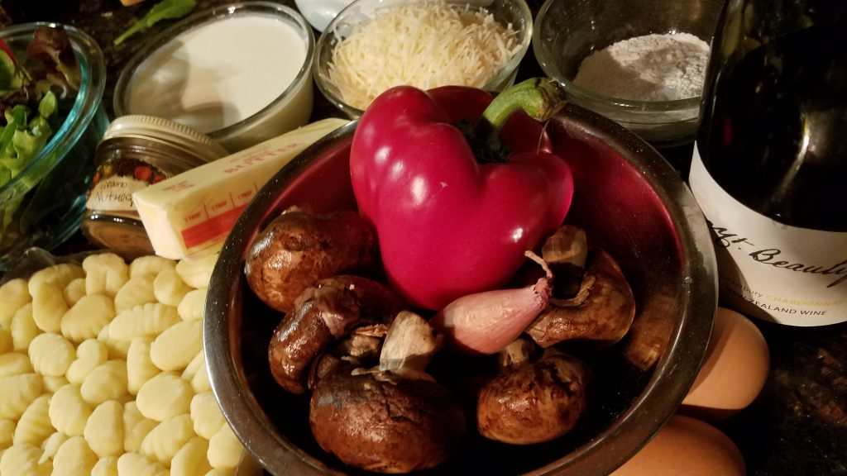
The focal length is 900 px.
Question: Find the distance between the metal mixing bowl at column 624, row 372 and the camera.
(A) 32 centimetres
(B) 55 centimetres
Answer: (A) 32 centimetres

Question: The stick of butter at column 217, row 194 from the small glass spice jar at column 135, row 172, distance?
(A) 3 centimetres
(B) 5 centimetres
Answer: (B) 5 centimetres

Question: Range to the red bell pepper?
(A) 32 centimetres
(B) 69 centimetres
Answer: (A) 32 centimetres

Question: What distance is the point at column 557, row 183 from the camera at?
(A) 33 centimetres
(B) 20 centimetres
Answer: (A) 33 centimetres

Question: In terms of distance to the camera, which is greater: the brown mushroom at column 390, row 407 or the small glass spice jar?
(A) the brown mushroom
(B) the small glass spice jar
Answer: (B) the small glass spice jar

